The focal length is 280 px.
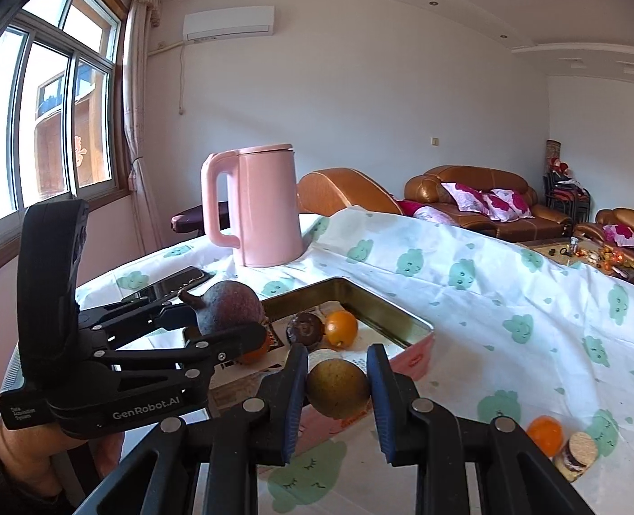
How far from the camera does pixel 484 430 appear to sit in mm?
58

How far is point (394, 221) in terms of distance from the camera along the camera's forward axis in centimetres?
50.9

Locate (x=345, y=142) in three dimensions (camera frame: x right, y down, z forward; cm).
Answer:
(25.1, -107.5, 242.9)

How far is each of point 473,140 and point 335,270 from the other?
3234mm

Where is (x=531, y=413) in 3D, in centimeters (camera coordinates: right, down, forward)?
(18.8, 13.3, 15.8)

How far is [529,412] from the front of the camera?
0.16 m

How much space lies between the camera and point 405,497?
0.399 ft

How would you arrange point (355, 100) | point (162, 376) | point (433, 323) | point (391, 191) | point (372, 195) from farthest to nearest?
point (391, 191), point (355, 100), point (372, 195), point (433, 323), point (162, 376)

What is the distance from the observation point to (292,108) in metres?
2.21

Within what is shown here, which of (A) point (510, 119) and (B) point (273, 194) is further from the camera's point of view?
(A) point (510, 119)

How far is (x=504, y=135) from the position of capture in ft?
9.11

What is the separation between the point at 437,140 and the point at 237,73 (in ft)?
6.97

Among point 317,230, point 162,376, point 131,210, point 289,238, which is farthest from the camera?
point 131,210

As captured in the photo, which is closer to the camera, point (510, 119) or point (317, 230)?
point (317, 230)

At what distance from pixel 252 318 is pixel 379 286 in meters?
0.26

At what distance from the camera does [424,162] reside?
2673mm

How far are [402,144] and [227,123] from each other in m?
1.68

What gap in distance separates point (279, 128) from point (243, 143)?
341 mm

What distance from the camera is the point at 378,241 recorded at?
0.49 m

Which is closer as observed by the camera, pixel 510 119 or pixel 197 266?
pixel 197 266

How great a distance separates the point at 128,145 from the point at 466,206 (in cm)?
282.2

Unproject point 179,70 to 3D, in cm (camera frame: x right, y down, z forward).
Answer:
(-121.9, -166.2, 179.8)

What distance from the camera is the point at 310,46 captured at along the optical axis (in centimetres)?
202.5
